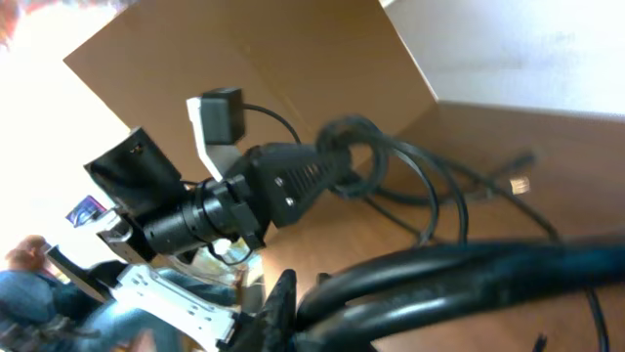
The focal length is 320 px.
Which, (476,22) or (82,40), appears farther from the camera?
(82,40)

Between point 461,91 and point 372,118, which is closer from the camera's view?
point 461,91

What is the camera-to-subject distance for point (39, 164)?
2.374 m

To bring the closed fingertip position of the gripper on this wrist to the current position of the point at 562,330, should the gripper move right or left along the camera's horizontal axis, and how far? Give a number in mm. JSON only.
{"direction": "right", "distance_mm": 307}

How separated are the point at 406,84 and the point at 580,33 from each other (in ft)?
1.827

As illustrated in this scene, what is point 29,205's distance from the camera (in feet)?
7.947

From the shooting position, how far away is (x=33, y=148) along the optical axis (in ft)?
7.660

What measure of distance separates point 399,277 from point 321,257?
2.545 ft

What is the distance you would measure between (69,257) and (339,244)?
0.560 meters

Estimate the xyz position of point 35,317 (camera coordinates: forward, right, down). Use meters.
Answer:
(1.265, -1.103, 0.573)

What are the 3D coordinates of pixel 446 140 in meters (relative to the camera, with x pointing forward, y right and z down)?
(0.873, 0.377, -0.095)

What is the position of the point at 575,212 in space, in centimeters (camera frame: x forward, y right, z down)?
(48.5, 41.1, 5.9)

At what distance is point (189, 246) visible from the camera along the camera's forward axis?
0.299 m

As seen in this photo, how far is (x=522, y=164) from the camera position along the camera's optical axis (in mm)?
626

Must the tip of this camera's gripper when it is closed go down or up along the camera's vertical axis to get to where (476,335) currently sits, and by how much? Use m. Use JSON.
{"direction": "down", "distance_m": 0.191}

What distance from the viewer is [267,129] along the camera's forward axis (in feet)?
3.282

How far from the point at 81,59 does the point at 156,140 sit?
0.277 meters

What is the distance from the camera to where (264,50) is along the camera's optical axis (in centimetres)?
93.1

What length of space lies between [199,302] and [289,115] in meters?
0.634

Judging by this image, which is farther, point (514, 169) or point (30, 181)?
point (30, 181)

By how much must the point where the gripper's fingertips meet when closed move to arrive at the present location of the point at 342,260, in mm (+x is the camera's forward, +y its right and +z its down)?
(664, 77, 170)

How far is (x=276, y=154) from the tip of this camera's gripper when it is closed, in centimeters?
19.2

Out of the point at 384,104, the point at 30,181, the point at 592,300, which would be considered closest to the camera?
the point at 592,300

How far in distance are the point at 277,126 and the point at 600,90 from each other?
76.3cm

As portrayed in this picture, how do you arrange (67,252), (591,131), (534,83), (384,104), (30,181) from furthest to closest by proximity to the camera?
(30,181)
(384,104)
(534,83)
(591,131)
(67,252)

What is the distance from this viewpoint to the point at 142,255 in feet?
1.020

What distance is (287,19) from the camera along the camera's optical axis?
0.923 meters
